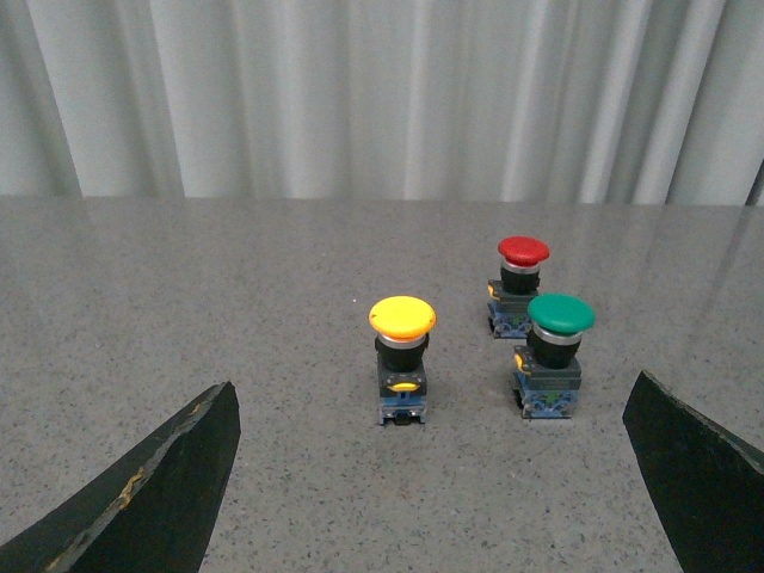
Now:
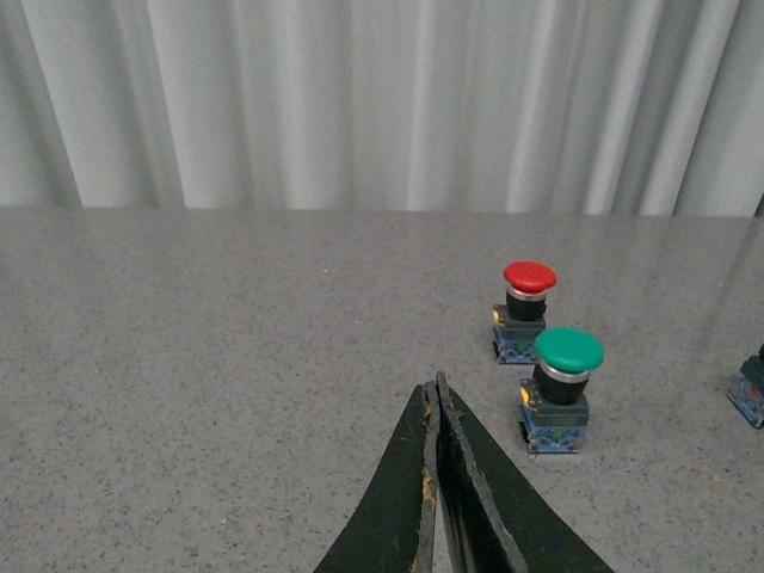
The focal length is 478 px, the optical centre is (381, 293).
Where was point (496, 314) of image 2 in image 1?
[490, 289]
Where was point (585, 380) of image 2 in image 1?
[577, 342]
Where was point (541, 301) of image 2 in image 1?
[534, 274]
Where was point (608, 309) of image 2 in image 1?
[601, 289]
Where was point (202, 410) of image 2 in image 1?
[202, 380]
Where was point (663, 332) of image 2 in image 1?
[655, 310]
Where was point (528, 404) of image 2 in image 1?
[522, 368]
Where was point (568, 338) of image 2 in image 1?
[560, 303]
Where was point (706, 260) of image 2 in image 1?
[697, 245]
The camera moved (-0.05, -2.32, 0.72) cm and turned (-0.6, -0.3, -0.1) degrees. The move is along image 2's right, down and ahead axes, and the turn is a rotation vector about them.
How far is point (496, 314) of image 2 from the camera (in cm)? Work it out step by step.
Match in image 1: (490, 289)
Lens distortion: small
With the camera's turn undone = (490, 289) rotated by (0.6, 0.3, 0.1) degrees = (493, 284)
Shift in y = 284 - 314 = -30 px
Pixels from centre = 284 - 293 = -9 px
Depth = (focal length × move down - pixels from centre × move ahead) / shift = (478 × (-2.32) - (-9) × 0.72) / (-30) = (-1108.96 - (-6.48)) / (-30) = -1102.48 / (-30) = 36.7 cm
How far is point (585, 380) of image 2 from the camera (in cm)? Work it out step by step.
Match in image 1: (577, 342)
Lens distortion: small
With the camera's turn undone = (577, 342) rotated by (0.6, 0.3, 0.1) degrees = (580, 337)
Shift in y = 337 - 380 = -43 px
Pixels from centre = 337 - 293 = 44 px
Depth = (focal length × move down - pixels from centre × move ahead) / shift = (478 × (-2.32) - 44 × 0.72) / (-43) = (-1108.96 - 31.68) / (-43) = -1140.64 / (-43) = 26.5 cm
